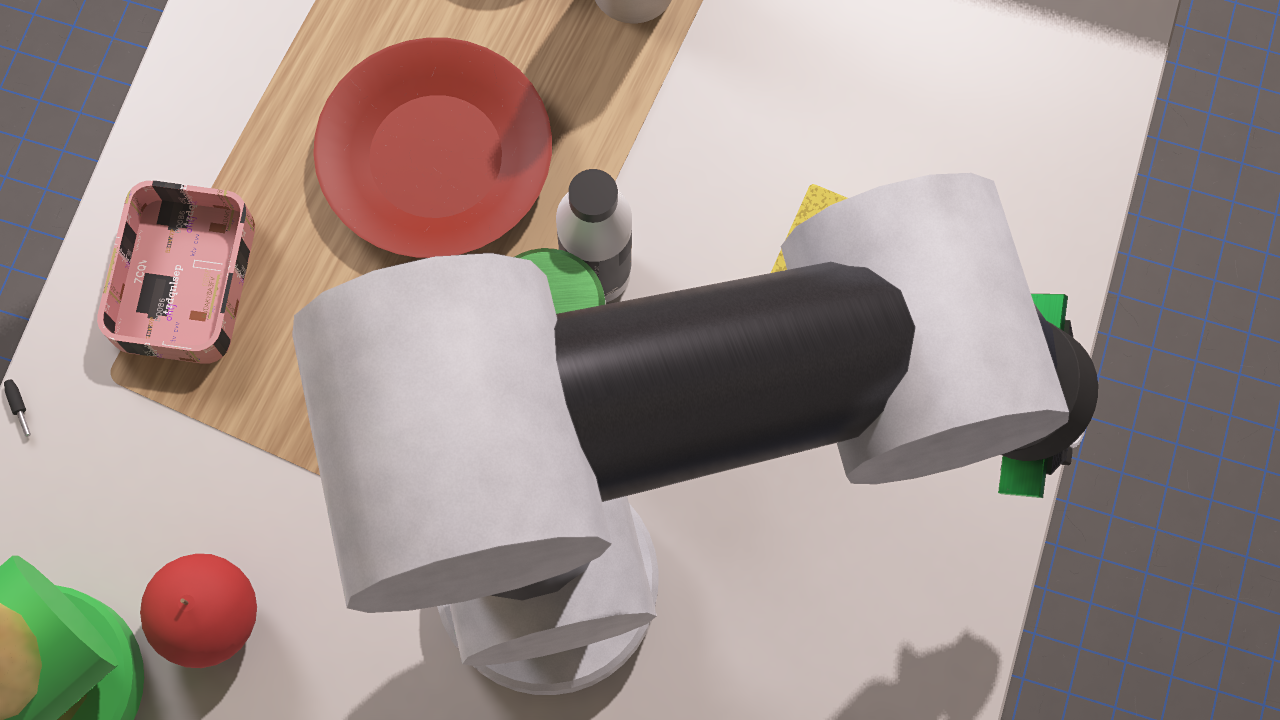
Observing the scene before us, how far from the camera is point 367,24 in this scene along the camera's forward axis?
4.044 feet

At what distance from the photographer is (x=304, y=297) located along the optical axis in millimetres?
1175

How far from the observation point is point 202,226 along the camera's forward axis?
118.5 centimetres

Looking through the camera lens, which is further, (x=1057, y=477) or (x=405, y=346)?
(x=1057, y=477)

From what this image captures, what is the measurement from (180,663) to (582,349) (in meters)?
0.487

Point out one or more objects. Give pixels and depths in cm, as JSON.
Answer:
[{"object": "plug", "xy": [16, 404], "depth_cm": 114.4}, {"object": "bottle", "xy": [598, 228], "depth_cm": 106.1}]

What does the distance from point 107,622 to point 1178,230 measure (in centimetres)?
154.2

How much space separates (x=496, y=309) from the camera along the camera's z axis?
0.677m

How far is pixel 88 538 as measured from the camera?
1129 millimetres

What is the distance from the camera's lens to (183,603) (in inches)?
41.17

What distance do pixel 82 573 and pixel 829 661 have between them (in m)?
0.487

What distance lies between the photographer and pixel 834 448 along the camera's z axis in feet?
3.777

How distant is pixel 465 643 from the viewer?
0.916 m

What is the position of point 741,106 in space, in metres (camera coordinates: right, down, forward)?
(0.072, -0.179, 1.220)

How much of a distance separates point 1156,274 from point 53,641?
157.2 centimetres

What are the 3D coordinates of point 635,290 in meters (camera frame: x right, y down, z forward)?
(-0.003, -0.047, 1.181)

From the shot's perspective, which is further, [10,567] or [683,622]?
[683,622]
